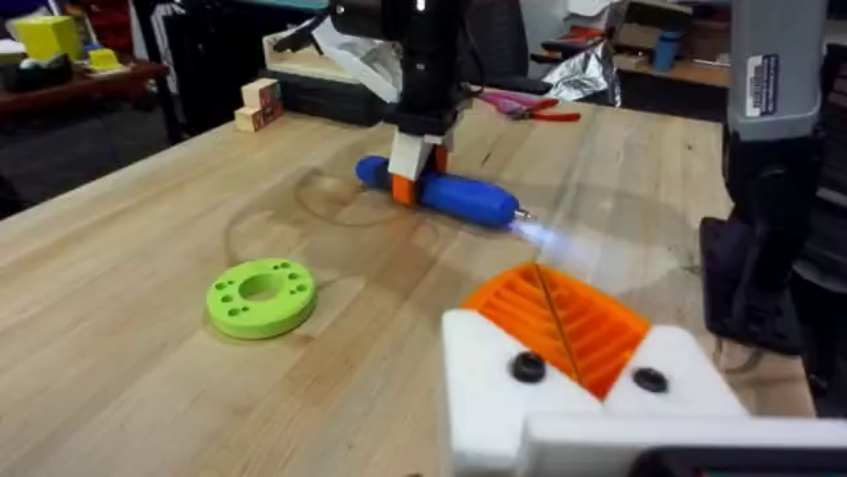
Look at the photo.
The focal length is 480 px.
Query: hey which is further back, the screwdriver at (469, 199) or the green disc at (260, 297)
Result: the screwdriver
Query: Does the green disc at (260, 297) measure less than 1 inch from side to side? (Y/N)
Result: N
